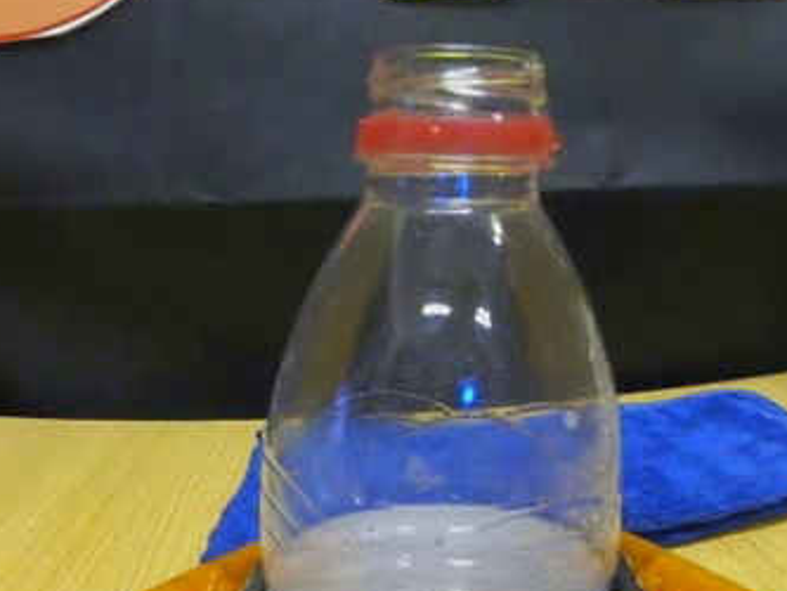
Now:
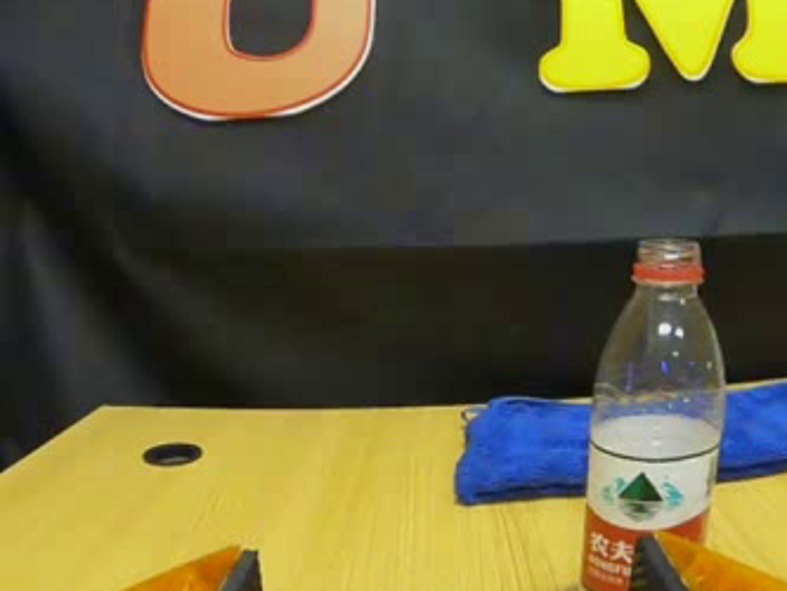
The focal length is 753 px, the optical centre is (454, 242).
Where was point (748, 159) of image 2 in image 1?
[658, 87]
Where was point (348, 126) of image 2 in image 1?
[127, 47]
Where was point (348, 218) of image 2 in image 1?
[117, 168]
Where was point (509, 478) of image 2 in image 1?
hidden
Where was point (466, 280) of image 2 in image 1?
[269, 251]
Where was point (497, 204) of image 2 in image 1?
[310, 146]
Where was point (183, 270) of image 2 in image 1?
out of view
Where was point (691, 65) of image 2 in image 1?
out of view
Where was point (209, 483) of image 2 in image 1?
out of view
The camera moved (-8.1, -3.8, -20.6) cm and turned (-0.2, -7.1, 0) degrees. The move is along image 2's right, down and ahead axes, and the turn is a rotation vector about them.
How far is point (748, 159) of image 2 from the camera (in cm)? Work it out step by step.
Same point in image 1: (658, 87)
Lens distortion: too large to triangulate
Estimated depth ≈ 72.5 cm
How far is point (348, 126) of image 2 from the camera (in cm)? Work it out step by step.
Same point in image 1: (127, 47)
Lens distortion: too large to triangulate
Estimated depth ≈ 76.6 cm
